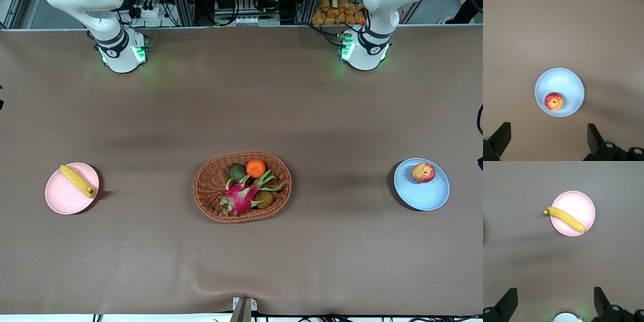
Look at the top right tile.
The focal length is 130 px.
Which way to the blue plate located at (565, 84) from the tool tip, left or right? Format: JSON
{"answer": "right"}
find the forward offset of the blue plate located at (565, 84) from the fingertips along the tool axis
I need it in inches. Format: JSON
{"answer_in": 14.8}
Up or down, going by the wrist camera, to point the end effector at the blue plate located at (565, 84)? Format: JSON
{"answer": "up"}
